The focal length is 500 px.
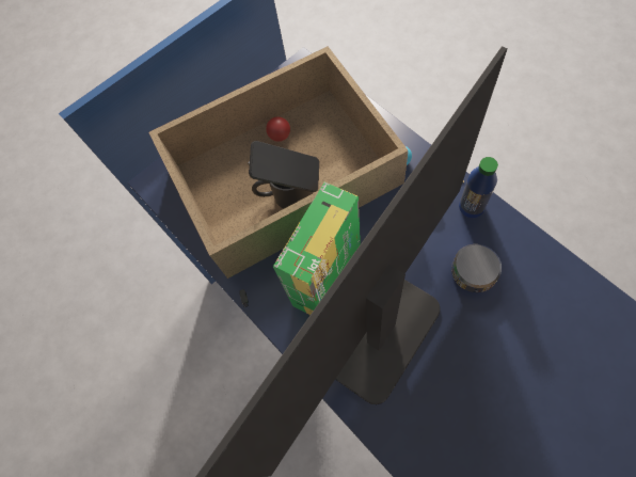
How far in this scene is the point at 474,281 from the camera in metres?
0.890

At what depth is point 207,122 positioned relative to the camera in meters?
1.020

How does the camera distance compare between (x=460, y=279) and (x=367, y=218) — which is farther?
(x=367, y=218)

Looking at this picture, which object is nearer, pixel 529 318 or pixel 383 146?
pixel 529 318

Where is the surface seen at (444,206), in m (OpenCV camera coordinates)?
(0.212, -0.054, 0.840)

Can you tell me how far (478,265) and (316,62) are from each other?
1.710 ft

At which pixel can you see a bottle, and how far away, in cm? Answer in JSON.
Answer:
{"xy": [479, 188], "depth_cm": 87.6}

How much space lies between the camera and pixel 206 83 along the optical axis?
1.196 meters

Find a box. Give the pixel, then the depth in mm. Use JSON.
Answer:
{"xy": [319, 247], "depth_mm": 751}

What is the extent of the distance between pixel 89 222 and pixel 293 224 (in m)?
1.463

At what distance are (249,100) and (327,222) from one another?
0.399 metres

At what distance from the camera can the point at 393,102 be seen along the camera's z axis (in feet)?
7.169

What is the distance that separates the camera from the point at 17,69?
246.6cm

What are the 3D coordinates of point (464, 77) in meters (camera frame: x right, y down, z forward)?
(0.649, -0.712, 2.205)

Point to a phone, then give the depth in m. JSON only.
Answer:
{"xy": [284, 167], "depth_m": 0.911}

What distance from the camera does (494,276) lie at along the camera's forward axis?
0.890m

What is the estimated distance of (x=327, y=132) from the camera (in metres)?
1.084

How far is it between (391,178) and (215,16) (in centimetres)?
52.3

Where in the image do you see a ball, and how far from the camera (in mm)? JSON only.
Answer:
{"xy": [277, 129], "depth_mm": 1043}

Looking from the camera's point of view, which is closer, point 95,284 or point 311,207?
point 311,207

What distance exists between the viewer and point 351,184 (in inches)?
35.77
